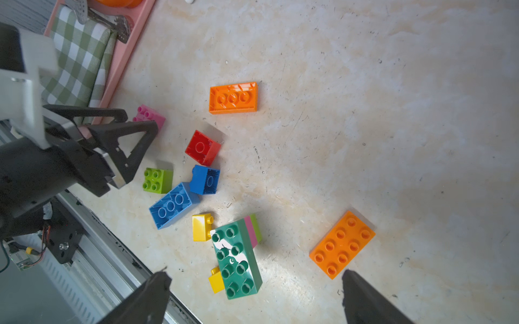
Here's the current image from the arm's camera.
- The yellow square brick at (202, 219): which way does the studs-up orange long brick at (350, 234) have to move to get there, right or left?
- left
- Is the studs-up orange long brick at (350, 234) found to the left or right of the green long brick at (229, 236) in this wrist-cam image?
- right
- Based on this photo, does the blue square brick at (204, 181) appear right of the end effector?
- no
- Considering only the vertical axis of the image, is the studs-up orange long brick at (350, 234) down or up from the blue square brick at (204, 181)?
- down
